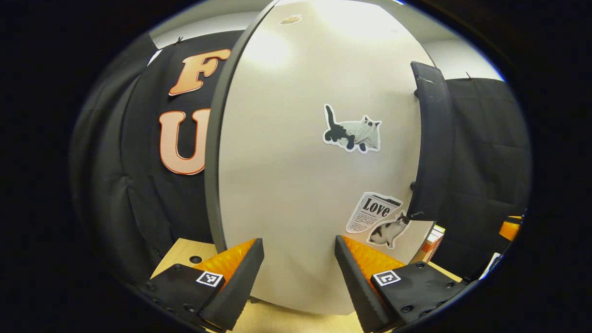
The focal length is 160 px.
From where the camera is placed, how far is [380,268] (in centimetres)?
6.9

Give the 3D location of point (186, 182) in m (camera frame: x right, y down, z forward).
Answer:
(-0.476, 0.073, 0.548)

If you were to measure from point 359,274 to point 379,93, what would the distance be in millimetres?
176

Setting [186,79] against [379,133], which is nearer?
[379,133]

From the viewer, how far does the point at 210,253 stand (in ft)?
1.661

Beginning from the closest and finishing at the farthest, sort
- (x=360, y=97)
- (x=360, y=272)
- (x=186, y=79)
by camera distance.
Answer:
(x=360, y=272) → (x=360, y=97) → (x=186, y=79)

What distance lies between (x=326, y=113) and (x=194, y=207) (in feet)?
2.329

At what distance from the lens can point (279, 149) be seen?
0.136 m

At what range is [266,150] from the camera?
136 mm

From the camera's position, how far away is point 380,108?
126 mm

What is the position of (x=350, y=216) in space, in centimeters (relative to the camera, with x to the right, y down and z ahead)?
(5.3, 5.5, 13.9)

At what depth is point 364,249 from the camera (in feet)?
0.341

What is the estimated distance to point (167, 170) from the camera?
517 mm

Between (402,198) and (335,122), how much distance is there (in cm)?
11.4

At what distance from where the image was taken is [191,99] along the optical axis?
50.0 centimetres

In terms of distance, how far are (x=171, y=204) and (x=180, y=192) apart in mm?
101

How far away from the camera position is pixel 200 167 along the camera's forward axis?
0.555 m

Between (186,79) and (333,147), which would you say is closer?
(333,147)

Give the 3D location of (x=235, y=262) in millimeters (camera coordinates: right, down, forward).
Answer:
(-45, 79, 86)

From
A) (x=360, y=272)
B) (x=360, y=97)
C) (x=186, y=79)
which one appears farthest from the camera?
(x=186, y=79)

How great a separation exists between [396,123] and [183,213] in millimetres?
823

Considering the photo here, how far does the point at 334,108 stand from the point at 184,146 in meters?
0.644

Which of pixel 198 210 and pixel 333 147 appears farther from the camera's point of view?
pixel 198 210
